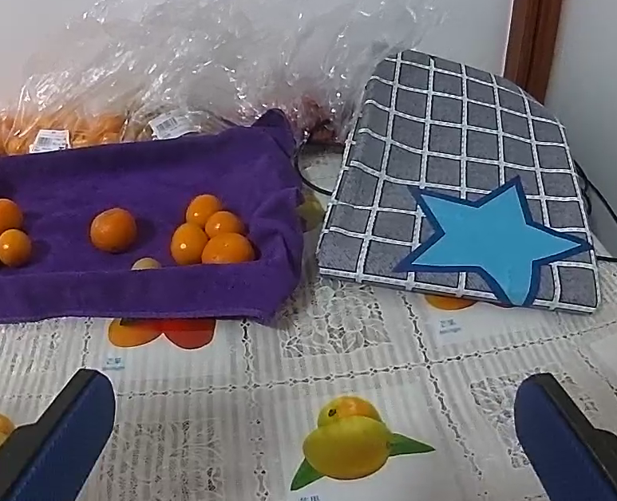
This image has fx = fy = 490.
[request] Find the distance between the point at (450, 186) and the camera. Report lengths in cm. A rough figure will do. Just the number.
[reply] 45
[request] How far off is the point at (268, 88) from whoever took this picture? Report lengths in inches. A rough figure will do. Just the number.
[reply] 21
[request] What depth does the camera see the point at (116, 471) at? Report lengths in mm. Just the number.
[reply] 264
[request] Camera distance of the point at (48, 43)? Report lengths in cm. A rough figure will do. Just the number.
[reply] 53
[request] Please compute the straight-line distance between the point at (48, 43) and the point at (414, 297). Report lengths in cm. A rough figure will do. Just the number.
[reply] 54
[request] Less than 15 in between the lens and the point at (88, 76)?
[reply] No
